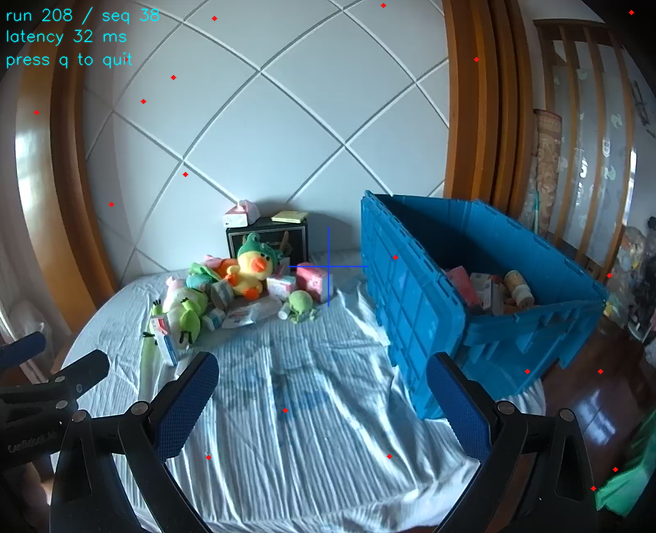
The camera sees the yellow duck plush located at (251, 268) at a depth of 71 cm.
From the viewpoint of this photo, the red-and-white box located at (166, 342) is 50 cm away.
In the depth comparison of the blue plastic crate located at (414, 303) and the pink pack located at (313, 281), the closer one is the blue plastic crate.
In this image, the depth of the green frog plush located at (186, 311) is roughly 57 cm.
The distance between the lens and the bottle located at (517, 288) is 46 cm.
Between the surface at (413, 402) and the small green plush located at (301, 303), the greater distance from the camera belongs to the small green plush located at (301, 303).
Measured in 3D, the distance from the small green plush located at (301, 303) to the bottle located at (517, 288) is 56 cm.
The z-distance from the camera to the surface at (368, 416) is 43 cm.
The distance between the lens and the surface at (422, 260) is 33 cm.
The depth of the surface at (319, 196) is 92 cm.
